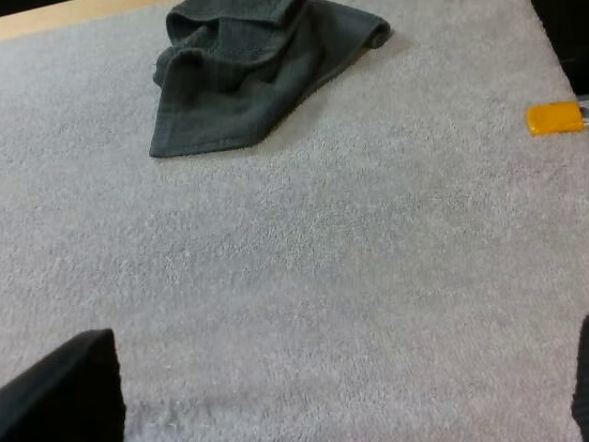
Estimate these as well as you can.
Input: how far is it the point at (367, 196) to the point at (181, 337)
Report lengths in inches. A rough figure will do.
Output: 6 in
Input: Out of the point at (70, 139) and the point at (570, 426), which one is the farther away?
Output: the point at (70, 139)
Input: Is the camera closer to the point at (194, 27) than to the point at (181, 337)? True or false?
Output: false
